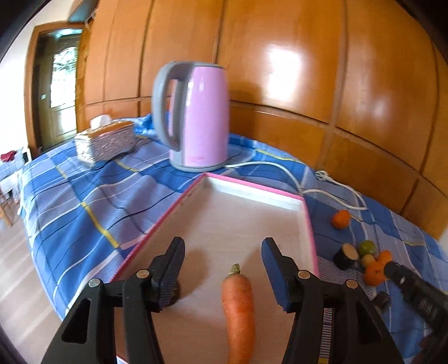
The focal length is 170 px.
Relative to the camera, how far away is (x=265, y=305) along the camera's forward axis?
14.7 cm

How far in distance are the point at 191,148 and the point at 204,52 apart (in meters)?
0.40

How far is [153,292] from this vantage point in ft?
0.21

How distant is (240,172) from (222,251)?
0.24 meters

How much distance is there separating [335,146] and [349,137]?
0.178 ft

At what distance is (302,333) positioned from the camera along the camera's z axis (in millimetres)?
41

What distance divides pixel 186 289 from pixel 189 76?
1.144 feet

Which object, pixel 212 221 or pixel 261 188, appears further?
pixel 261 188

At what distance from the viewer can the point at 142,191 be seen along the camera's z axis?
0.941 feet

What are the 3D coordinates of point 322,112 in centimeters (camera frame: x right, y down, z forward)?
(28.3, -23.6, 38.6)

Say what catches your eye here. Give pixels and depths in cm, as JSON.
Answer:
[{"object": "carrot", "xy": [239, 305], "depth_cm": 11.9}, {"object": "pink kettle", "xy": [199, 115], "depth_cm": 31.7}, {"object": "pink-rimmed white tray", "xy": [252, 187], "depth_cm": 30.4}, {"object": "tissue box", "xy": [106, 140], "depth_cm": 36.9}]

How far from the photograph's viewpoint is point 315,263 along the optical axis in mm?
167

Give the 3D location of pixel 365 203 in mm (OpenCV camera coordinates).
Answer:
(403, 26, 359)

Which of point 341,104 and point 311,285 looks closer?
point 311,285

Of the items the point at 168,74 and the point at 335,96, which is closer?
the point at 168,74

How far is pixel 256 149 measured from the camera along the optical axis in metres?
0.50

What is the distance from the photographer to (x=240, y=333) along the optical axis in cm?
10.1

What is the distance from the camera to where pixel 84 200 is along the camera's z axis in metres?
0.25
